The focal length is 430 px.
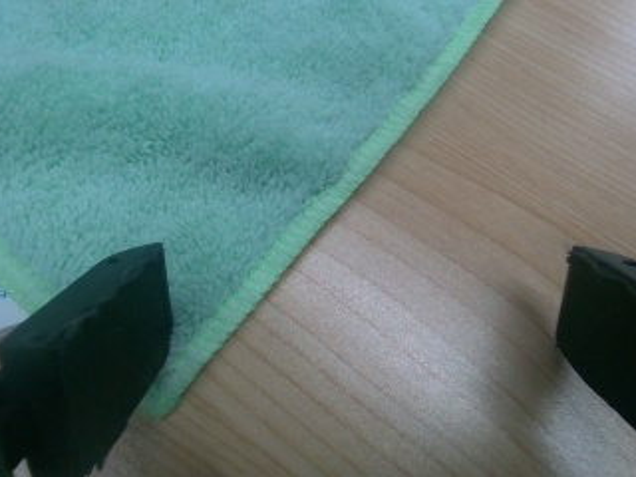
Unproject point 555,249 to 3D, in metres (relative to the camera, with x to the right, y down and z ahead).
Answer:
(0.062, 0.003, 0.111)

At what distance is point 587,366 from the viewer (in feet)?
0.260

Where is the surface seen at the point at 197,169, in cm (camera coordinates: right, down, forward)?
(-3.3, -1.9, 11.8)

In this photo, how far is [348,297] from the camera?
0.345ft

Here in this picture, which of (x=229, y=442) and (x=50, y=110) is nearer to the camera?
(x=229, y=442)

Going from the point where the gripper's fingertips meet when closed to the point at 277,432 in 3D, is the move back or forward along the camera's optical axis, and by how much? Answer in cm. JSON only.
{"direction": "back", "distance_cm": 1.8}

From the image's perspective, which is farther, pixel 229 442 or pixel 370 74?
pixel 370 74

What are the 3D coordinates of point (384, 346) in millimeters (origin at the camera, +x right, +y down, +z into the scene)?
(16, 25, 101)

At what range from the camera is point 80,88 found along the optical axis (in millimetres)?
120

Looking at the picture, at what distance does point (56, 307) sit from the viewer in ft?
0.208

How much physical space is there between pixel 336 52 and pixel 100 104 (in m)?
0.071

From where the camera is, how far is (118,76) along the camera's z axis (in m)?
0.123

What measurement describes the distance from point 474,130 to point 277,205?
0.061 meters

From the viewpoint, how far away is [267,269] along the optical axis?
0.107 m

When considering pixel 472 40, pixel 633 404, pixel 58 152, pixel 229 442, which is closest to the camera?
pixel 633 404

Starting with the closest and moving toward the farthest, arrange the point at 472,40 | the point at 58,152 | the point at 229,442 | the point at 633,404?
1. the point at 633,404
2. the point at 229,442
3. the point at 58,152
4. the point at 472,40

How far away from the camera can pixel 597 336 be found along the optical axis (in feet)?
0.250

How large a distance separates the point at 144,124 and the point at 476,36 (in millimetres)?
106

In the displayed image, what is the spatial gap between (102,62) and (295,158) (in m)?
0.064

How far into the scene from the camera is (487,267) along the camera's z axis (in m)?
0.108

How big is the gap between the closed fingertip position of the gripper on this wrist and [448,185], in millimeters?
33

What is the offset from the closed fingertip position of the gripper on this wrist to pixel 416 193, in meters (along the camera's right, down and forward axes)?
(0.016, -0.018, 0.004)

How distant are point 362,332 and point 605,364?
4.8 centimetres

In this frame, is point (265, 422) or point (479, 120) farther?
point (479, 120)

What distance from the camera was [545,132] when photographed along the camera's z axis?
125mm

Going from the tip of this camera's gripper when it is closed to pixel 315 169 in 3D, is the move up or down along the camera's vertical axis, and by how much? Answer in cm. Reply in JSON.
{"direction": "up", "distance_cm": 2.5}

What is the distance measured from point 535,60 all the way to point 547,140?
0.030 m
